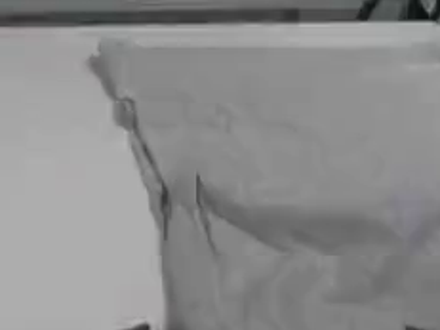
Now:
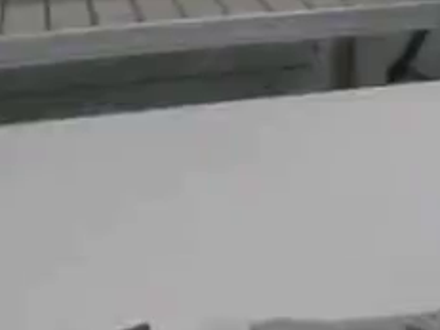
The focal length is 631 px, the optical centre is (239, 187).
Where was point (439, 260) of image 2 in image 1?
[290, 115]
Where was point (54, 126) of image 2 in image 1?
[7, 28]
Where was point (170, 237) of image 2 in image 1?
[90, 94]
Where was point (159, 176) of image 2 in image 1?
[88, 60]
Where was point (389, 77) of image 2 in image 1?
hidden
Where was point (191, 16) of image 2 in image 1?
out of view
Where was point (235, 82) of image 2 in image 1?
hidden
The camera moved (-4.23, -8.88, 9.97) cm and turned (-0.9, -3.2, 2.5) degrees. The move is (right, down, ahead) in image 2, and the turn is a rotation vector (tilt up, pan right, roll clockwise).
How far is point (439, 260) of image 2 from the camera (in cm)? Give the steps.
Same point in image 1: (290, 115)
Lens distortion: small
Without the rotation = (290, 115) rotated by (0.9, 3.2, -2.5) degrees = (322, 102)
Parallax in y = 102 - 260 = -158 px
Pixels from centre = 102 - 187 = -85 px
Depth = (focal length * move down - pixels from centre * move ahead) / parallax = (631 * (-8.88) - (-85) * 9.97) / (-158) = (-5603.28 - (-847.45)) / (-158) = -4755.83 / (-158) = 30.1 cm
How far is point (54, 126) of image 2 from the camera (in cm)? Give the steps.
Same point in image 1: (7, 28)
Lens distortion: small
Without the rotation = (7, 28) rotated by (0.9, 3.2, -2.5) degrees = (39, 30)
Parallax in y = 30 - 126 = -96 px
Pixels from centre = 30 - 187 = -157 px
Depth = (focal length * move down - pixels from centre * move ahead) / parallax = (631 * (-8.88) - (-157) * 9.97) / (-96) = (-5603.28 - (-1565.29)) / (-96) = -4037.99 / (-96) = 42.1 cm
